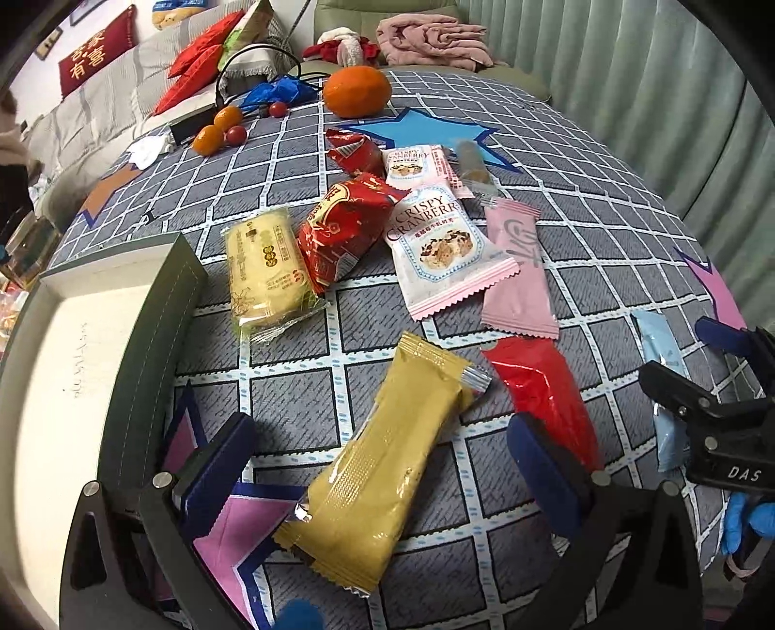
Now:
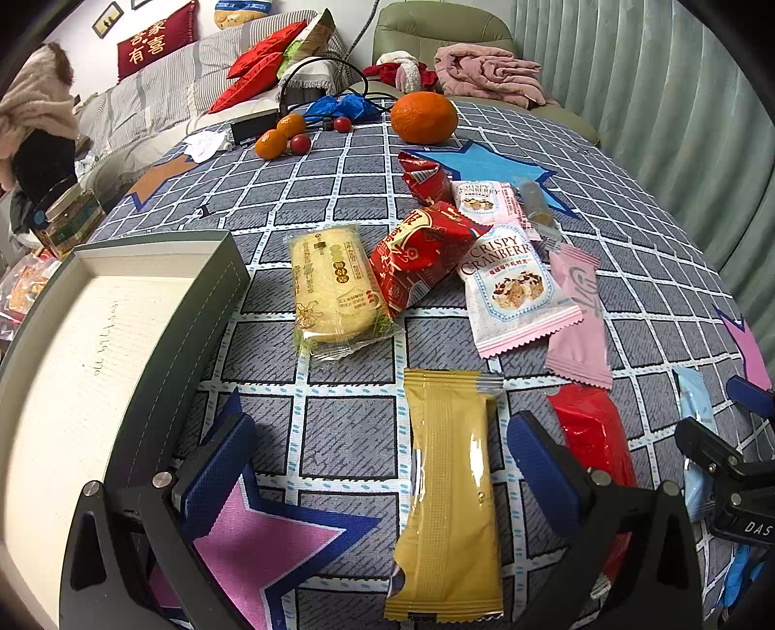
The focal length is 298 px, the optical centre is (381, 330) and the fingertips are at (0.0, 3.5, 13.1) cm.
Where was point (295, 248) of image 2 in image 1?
[229, 240]
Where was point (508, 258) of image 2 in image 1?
[433, 218]
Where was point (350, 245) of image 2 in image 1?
[279, 229]
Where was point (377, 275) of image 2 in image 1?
[304, 254]
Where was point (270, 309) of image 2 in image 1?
[212, 301]
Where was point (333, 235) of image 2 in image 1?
[264, 221]
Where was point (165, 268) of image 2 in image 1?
[123, 280]
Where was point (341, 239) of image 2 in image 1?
[271, 224]
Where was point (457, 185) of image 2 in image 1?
[387, 154]
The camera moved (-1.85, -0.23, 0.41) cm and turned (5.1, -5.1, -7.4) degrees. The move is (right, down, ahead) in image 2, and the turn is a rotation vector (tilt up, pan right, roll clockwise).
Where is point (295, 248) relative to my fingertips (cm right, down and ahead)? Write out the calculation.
In image 1: (229, 240)
Lens distortion: too large to triangulate
Depth by eye ≈ 15.6 cm
Right of the camera ≈ -4.8 cm
Down from the camera ≈ -4.5 cm
Offset = (right, down, depth) − fingertips = (-4.8, -4.5, 15.6) − (0.0, 3.5, 13.1) = (-4.8, -8.0, 2.5) cm
Between the fingers? no
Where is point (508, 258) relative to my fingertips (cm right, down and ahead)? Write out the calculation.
In image 1: (433, 218)
Lens distortion: too large to triangulate
Depth by eye ≈ 13.6 cm
Right of the camera ≈ 6.3 cm
Down from the camera ≈ -3.6 cm
Offset = (right, down, depth) − fingertips = (6.3, -3.6, 13.6) − (0.0, 3.5, 13.1) = (6.3, -7.1, 0.5) cm
Between the fingers? no
